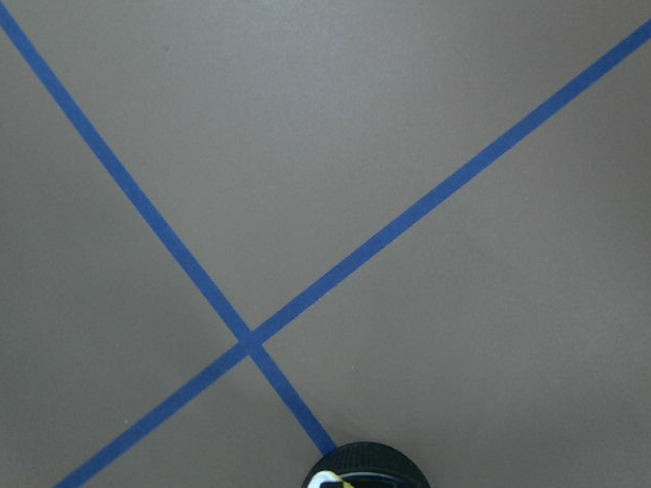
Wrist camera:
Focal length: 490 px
The estimated depth of the surface at x=394, y=323 from the camera is 0.303 m.
The estimated depth of the surface at x=62, y=152 from the camera is 0.319 m.
The estimated depth of the surface at x=163, y=250 from the camera is 0.311 m.
The estimated depth of the surface at x=91, y=231 from the camera is 0.314 m.
